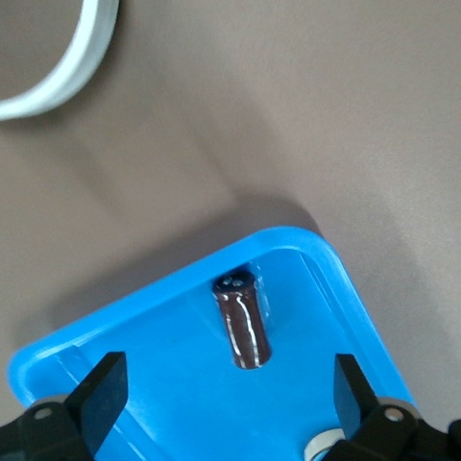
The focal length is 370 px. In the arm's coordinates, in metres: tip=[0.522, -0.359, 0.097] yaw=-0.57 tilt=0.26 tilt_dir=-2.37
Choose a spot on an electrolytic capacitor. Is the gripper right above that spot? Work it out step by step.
Electrolytic capacitor: pixel (241, 322)
Going straight down, the gripper lands at: (244, 290)
Error right in the picture ≈ -0.002 m
Error up in the picture ≈ -0.021 m
Picture right, in the arm's axes = (cos(yaw), sin(yaw)) = (cos(-0.57), sin(-0.57)) = (0.842, -0.540)
Picture up, in the arm's axes = (-sin(yaw), cos(yaw)) = (0.540, 0.842)
Move = error right * picture right + error up * picture up = -0.002 * (0.842, -0.540) + (-0.021) * (0.540, 0.842) = (-0.013, -0.017) m
Goal = tip + move = (0.522, -0.359) + (-0.013, -0.017) = (0.509, -0.376) m
Length of the move = sqrt((-0.013)^2 + (-0.017)^2) = 0.021 m
Lined up (within 0.02 m)? 0.021 >= 0.02, so no
